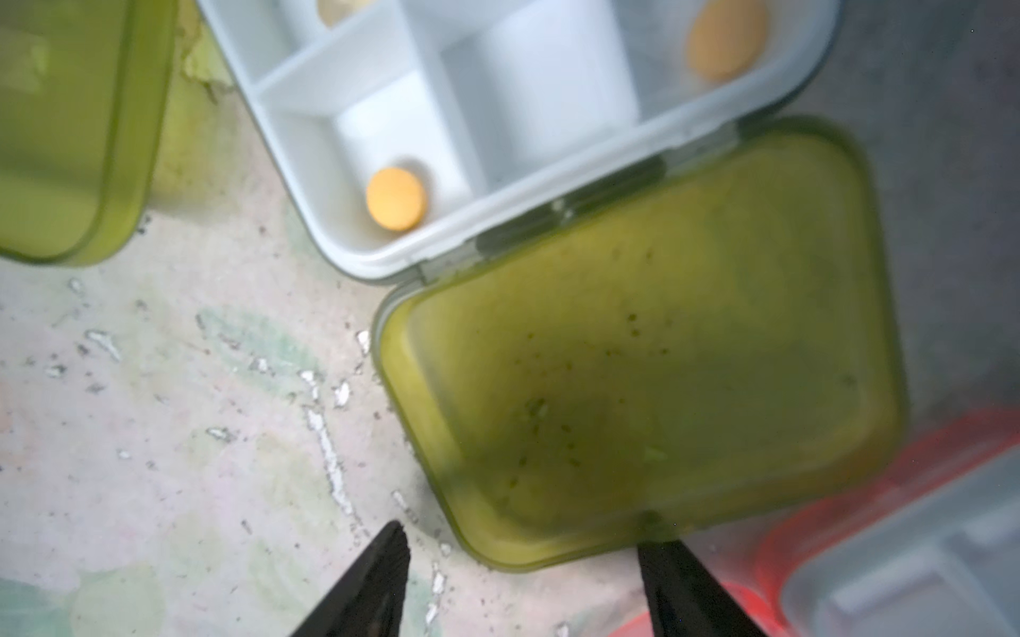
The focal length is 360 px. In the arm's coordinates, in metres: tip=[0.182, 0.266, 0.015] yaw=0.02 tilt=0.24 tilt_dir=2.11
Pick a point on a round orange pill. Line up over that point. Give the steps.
Round orange pill: pixel (396, 198)
Spot straight below the gripper: (516, 521)
Error right in the image ≈ -0.025 m
Error up in the image ≈ 0.078 m
Image right, in the arm's axes = (cos(yaw), sin(yaw)) = (cos(0.02), sin(0.02)) = (1.000, 0.020)
Image up, in the arm's axes = (-sin(yaw), cos(yaw)) = (-0.020, 1.000)
Move = error right * image right + error up * image up = -0.025 * (1.000, 0.020) + 0.078 * (-0.020, 1.000) = (-0.027, 0.077) m
New position = tip + move = (0.182, 0.266) + (-0.027, 0.077) = (0.155, 0.343) m
Distance to move = sqrt((-0.027)^2 + 0.077^2) = 0.082 m
Already lined up (within 0.02 m)? 0.082 >= 0.02, so no
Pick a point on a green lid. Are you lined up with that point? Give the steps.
Green lid: pixel (646, 352)
Spot straight below the gripper: (516, 521)
Error right in the image ≈ 0.030 m
Error up in the image ≈ 0.047 m
Image right, in the arm's axes = (cos(yaw), sin(yaw)) = (cos(0.02), sin(0.02)) = (1.000, 0.020)
Image up, in the arm's axes = (-sin(yaw), cos(yaw)) = (-0.020, 1.000)
Move = error right * image right + error up * image up = 0.030 * (1.000, 0.020) + 0.047 * (-0.020, 1.000) = (0.029, 0.048) m
New position = tip + move = (0.182, 0.266) + (0.029, 0.048) = (0.211, 0.314) m
Distance to move = sqrt(0.029^2 + 0.048^2) = 0.056 m
Lined up (within 0.02 m)? 0.056 >= 0.02, so no
